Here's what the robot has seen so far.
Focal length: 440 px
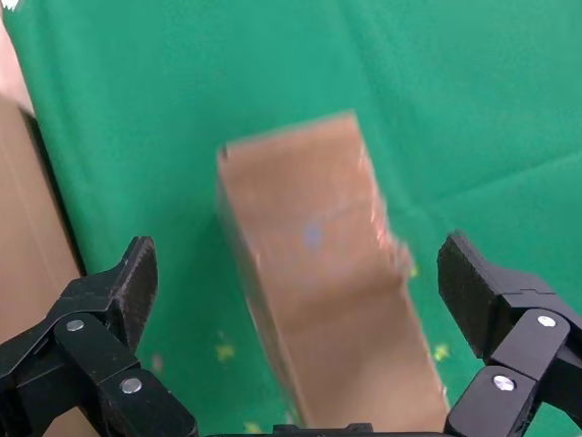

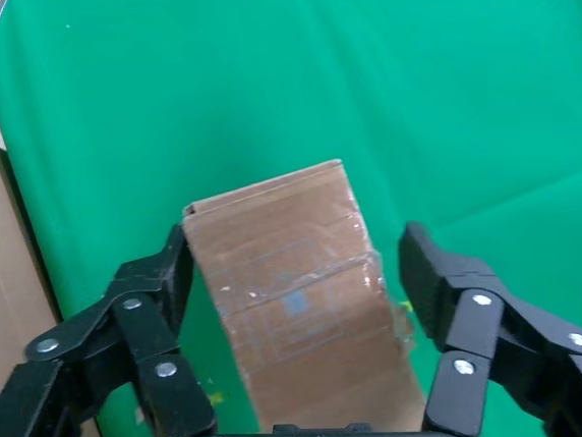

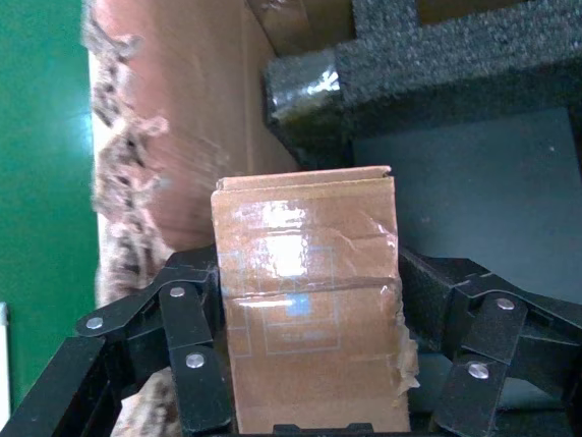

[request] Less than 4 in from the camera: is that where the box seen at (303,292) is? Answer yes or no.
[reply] no
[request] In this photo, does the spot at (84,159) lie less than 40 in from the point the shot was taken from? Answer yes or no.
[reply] yes
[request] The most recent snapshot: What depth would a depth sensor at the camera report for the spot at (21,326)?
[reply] 15.3 in
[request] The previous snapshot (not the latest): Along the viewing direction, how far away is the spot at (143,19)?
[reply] 14.1 in
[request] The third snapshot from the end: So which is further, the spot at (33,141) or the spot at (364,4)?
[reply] the spot at (364,4)
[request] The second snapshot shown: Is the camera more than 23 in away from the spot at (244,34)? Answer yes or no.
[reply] no
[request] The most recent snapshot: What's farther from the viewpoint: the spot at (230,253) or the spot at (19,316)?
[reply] the spot at (19,316)
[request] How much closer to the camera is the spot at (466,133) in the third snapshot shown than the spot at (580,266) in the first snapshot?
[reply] 4.3 in
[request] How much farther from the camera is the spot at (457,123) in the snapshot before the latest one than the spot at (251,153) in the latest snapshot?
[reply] 5.1 in
